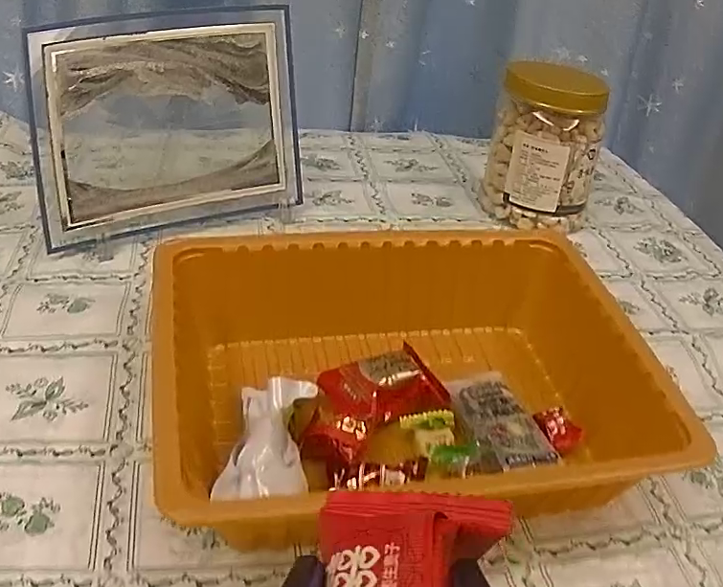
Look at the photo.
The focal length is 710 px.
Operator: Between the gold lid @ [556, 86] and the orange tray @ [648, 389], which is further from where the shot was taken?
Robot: gold lid
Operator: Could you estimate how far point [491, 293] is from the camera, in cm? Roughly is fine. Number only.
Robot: 48
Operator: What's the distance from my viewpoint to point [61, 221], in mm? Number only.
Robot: 502
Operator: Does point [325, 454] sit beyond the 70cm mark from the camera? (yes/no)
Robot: No.
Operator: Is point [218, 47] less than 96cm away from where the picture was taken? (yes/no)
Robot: Yes.
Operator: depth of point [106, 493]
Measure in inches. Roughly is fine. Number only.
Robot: 13
